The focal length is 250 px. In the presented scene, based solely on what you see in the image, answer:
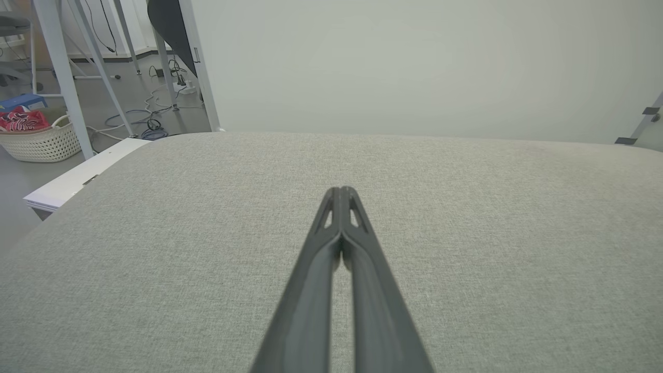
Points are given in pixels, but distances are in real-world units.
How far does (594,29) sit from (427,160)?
56.8 cm

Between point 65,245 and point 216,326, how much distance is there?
0.20 m

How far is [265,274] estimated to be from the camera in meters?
0.22

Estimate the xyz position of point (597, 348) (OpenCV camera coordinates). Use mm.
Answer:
(205, 132, 177)

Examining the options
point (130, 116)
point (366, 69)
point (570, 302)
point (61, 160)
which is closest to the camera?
point (570, 302)

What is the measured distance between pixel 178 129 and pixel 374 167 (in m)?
1.32

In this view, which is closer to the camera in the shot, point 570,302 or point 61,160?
point 570,302

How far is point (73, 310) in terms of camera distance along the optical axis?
192mm

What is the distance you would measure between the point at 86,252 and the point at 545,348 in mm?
412

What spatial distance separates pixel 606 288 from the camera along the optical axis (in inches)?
8.34

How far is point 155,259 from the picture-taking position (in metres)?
0.23

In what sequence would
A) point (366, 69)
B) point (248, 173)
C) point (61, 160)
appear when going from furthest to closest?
point (61, 160) → point (366, 69) → point (248, 173)

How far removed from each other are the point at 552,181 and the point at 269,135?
447 mm

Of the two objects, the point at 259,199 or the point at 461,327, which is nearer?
the point at 461,327

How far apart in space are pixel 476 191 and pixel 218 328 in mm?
313

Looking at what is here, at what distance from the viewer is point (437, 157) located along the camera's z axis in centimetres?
39.1

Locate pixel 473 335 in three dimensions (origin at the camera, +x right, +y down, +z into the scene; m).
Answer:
(0.109, 0.120, 0.186)

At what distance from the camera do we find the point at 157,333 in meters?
0.18

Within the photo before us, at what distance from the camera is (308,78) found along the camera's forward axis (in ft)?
2.10

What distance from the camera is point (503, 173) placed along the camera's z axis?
35.4 cm

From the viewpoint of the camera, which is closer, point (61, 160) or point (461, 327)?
point (461, 327)

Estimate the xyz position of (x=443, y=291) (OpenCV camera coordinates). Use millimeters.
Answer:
(96, 97, 212)

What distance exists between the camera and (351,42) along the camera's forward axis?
0.58m
